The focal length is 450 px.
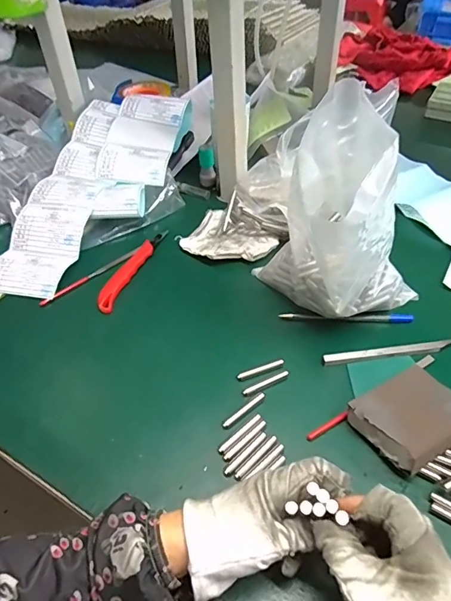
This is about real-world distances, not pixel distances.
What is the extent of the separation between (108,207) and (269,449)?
38.8 cm

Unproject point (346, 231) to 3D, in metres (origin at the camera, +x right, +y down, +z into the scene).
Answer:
(0.092, -0.052, 0.340)

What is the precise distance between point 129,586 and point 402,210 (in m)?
0.562

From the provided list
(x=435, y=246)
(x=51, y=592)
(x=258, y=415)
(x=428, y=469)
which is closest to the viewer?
(x=51, y=592)

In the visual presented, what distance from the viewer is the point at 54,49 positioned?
67.2cm

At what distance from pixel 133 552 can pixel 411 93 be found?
0.955m

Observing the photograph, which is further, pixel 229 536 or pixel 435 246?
pixel 435 246

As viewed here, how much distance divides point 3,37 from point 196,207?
115.3 centimetres

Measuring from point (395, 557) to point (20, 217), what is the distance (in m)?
0.576

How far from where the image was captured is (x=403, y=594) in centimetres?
24.0

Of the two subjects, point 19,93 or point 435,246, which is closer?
point 435,246

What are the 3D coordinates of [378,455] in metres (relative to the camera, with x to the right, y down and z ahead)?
(0.131, 0.133, 0.386)

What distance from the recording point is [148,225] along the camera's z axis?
63.9 cm

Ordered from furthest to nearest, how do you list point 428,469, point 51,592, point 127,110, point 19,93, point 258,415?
point 19,93
point 127,110
point 258,415
point 428,469
point 51,592

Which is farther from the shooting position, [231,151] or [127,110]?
[127,110]

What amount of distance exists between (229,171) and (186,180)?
0.385ft

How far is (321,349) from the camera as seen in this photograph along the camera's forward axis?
466 mm

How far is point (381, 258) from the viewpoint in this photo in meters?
0.431

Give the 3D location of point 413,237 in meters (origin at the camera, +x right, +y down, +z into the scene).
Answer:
(0.248, -0.083, 0.595)

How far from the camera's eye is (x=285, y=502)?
0.298 meters

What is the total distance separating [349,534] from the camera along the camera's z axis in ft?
0.904

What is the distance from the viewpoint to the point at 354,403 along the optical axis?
391mm

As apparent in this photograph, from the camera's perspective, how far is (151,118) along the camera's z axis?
73.6cm
